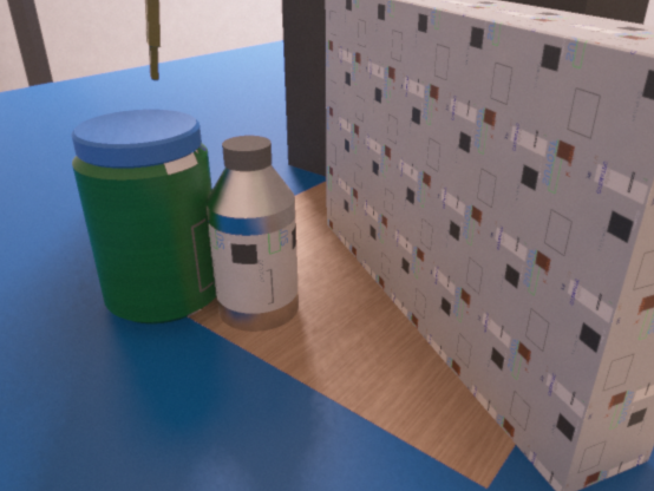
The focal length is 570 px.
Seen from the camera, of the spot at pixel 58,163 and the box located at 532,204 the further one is the spot at pixel 58,163.
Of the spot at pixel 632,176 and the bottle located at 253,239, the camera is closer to the spot at pixel 632,176.
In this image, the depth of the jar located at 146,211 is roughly 34.8 centimeters.
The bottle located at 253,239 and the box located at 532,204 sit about 17.1 centimeters from each other.
